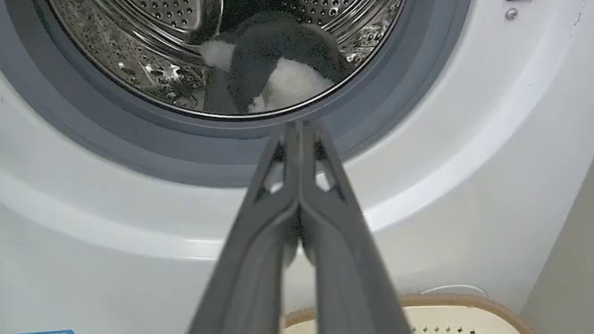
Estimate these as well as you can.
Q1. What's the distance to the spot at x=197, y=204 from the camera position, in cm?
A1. 40.6 centimetres.

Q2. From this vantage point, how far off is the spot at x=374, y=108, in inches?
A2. Estimated at 14.0 inches.

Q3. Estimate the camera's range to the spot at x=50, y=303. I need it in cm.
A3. About 46.1 centimetres.

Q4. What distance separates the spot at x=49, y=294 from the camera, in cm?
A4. Maybe 45.0 centimetres.

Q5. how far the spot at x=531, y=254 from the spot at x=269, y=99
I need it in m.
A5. About 0.338 metres, straight-line.

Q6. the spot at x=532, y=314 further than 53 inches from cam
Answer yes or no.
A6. no

